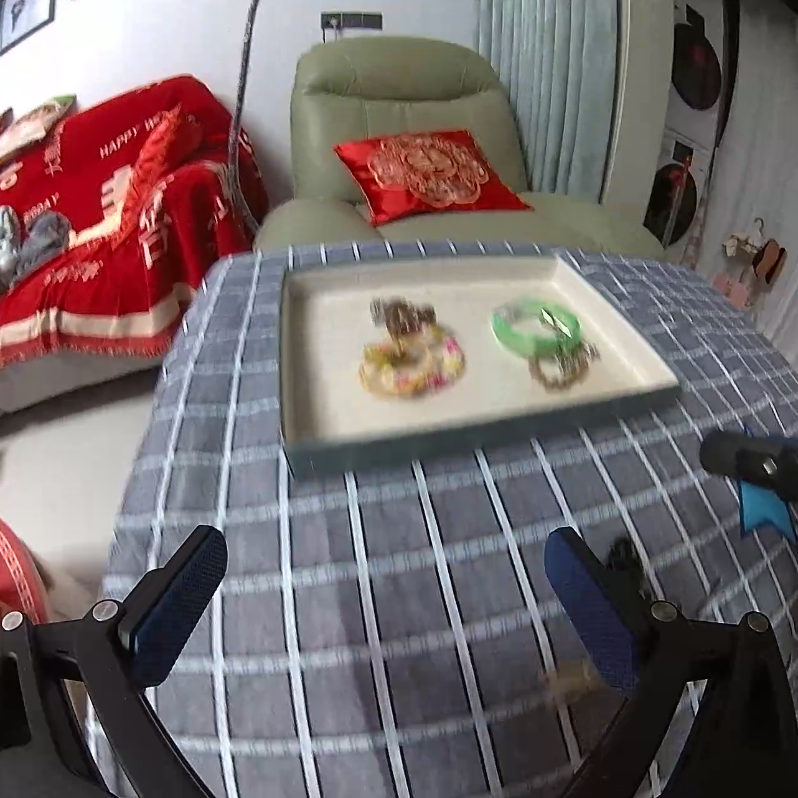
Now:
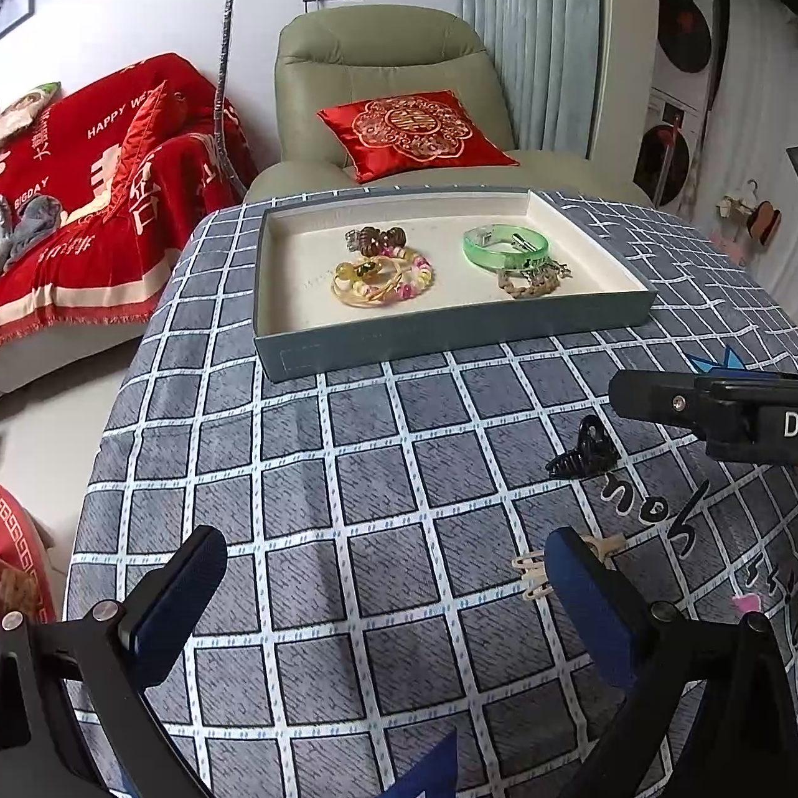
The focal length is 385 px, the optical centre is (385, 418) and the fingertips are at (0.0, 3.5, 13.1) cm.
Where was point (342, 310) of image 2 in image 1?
[370, 404]
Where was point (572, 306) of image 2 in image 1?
[605, 405]
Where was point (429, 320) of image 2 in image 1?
[466, 429]
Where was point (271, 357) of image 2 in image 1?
[299, 461]
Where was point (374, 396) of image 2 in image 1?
[406, 505]
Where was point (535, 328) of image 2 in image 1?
[564, 422]
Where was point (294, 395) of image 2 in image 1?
[323, 499]
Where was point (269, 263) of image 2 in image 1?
[291, 342]
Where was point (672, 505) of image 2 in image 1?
[685, 606]
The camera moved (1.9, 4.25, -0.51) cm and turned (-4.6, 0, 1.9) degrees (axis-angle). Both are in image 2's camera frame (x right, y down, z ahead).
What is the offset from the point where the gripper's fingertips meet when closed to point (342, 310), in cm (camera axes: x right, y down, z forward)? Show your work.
Same point in image 1: (370, 404)
Lens distortion: small
Corrected for the turn = (370, 404) rotated by (4.6, 0, -1.9) degrees = (369, 373)
Disparity in y = 373 - 310 = 63 px
Pixels from centre = 373 - 418 = -45 px
Depth = (focal length × move down - pixels from centre × move ahead) / disparity = (385 × 4.25 - (-45) × (-0.51)) / 63 = (1636.25 - 22.95) / 63 = 1613.3 / 63 = 25.6 cm
Right of the camera ≈ -3.0 cm
Down from the camera ≈ -7.4 cm
From the fingertips = (right, down, depth) - fingertips = (-3.0, -7.4, 25.6) - (0.0, 3.5, 13.1) = (-3.0, -10.9, 12.5) cm
Would closing now pinch that exact spot? no
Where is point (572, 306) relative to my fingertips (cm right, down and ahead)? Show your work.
Same point in image 1: (605, 405)
Lens distortion: too large to triangulate
Depth by eye ≈ 22.4 cm
Right of the camera ≈ 12.3 cm
Down from the camera ≈ -7.4 cm
From the fingertips = (right, down, depth) - fingertips = (12.3, -7.4, 22.4) - (0.0, 3.5, 13.1) = (12.3, -10.9, 9.3) cm
Would closing now pinch that exact spot? no
